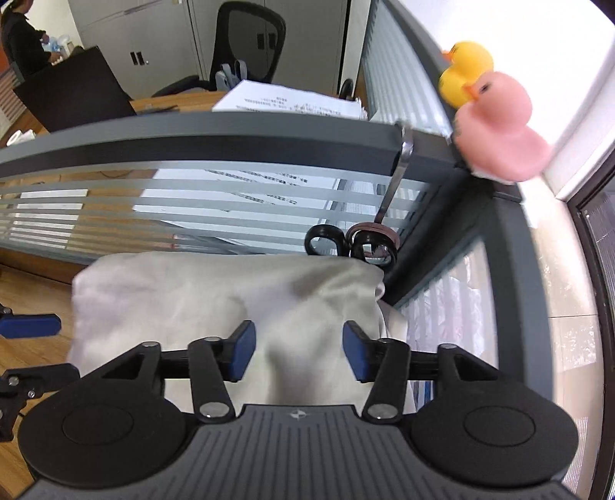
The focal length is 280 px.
the spot at 413,157 further from lens than the spot at 501,452
Return a boolean. Answer: true
what depth is the spot at 112,367 at Answer: approximately 6.9 centimeters
Let me check the distance from the spot at 413,157 to the spot at 112,367. Answer: approximately 15.2 centimeters
